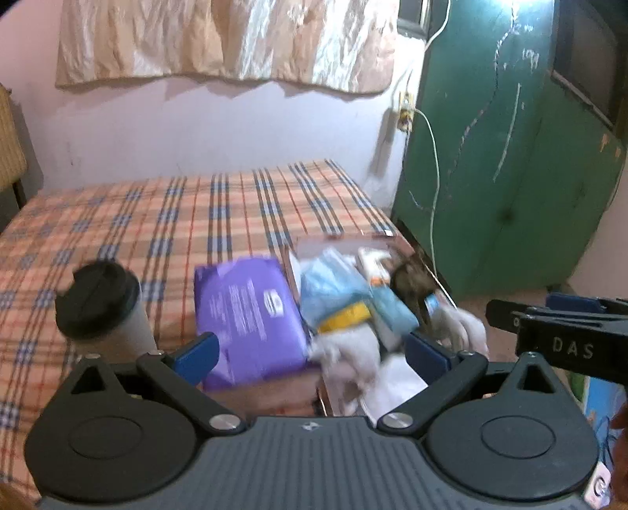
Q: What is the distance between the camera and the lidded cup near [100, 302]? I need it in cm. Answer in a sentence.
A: In camera coordinates, the lidded cup near [100, 302] has a depth of 17.9 centimetres.
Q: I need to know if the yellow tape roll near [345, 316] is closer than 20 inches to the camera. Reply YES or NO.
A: YES
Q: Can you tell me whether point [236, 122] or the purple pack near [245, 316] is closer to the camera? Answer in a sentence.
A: Of the purple pack near [245, 316] and point [236, 122], the one nearer the lens is the purple pack near [245, 316].
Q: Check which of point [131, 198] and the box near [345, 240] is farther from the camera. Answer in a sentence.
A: Between point [131, 198] and the box near [345, 240], the object deeper in the scene is point [131, 198].
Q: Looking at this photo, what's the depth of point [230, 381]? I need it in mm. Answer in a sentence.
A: The range from the camera to point [230, 381] is 202 millimetres.
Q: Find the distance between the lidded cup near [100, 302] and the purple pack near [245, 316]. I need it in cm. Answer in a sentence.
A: Taking depth into account, the lidded cup near [100, 302] and the purple pack near [245, 316] are 12.6 centimetres apart.
